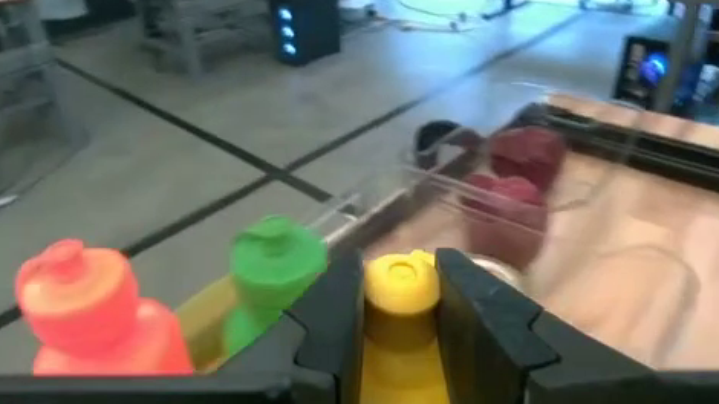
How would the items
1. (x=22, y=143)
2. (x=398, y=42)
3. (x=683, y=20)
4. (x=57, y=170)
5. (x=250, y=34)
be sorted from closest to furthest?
(x=683, y=20), (x=57, y=170), (x=22, y=143), (x=398, y=42), (x=250, y=34)

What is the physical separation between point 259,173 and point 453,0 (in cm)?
332.1

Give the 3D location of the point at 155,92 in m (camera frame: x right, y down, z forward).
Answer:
(-1.395, -0.747, 3.333)

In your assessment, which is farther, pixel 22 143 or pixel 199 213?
pixel 22 143

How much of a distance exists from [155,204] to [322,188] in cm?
74.2

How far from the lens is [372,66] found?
348.2cm

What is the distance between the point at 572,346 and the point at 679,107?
2.147 meters

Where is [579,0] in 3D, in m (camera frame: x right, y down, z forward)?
(1.939, -1.780, 4.311)

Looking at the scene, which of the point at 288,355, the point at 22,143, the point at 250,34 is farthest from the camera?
the point at 250,34

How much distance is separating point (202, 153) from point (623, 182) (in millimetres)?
2259

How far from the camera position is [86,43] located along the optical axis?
447.3 centimetres

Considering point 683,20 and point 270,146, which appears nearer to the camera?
point 683,20

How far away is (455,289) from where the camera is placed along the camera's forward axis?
0.082 m

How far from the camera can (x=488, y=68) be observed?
3.325 meters

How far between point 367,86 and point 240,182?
49.61 inches

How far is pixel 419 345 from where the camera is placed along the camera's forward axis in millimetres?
85

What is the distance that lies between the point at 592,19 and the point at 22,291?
476.5cm

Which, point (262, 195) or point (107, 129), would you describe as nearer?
point (262, 195)

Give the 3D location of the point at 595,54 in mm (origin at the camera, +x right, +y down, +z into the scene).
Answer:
(1653, -1035, 3430)

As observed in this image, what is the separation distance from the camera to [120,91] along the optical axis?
11.164 ft

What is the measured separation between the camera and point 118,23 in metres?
4.987

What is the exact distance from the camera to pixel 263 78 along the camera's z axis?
11.184 feet

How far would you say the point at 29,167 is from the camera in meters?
2.545
